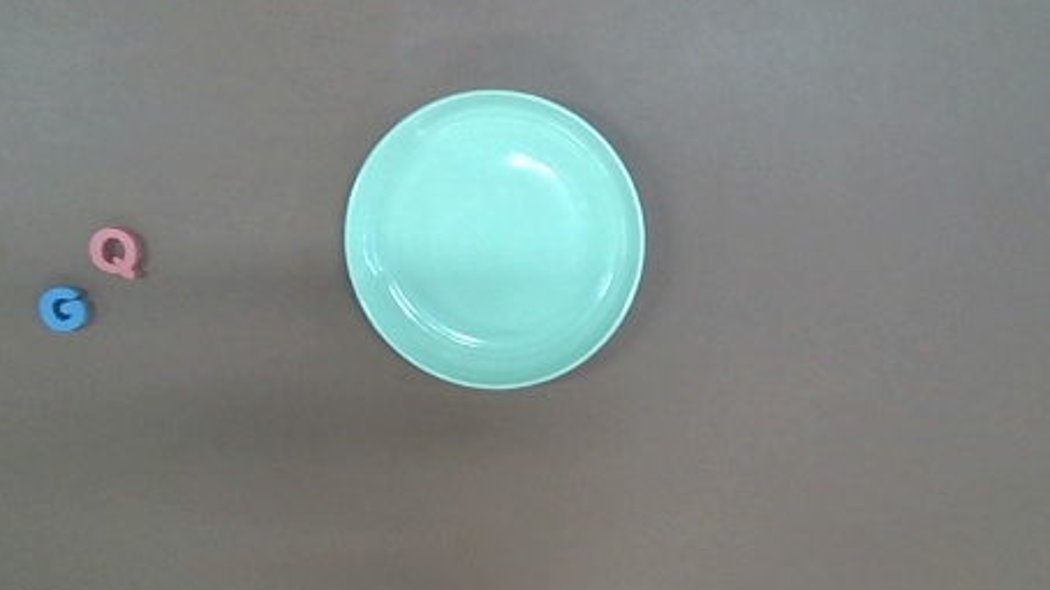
1. I'd like to know the width of the pale mint green round plate. Give it in centimetres. Digits only.
19.8
2. What's the camera's distance to the pale mint green round plate in centimetres? Digits only.
61.1
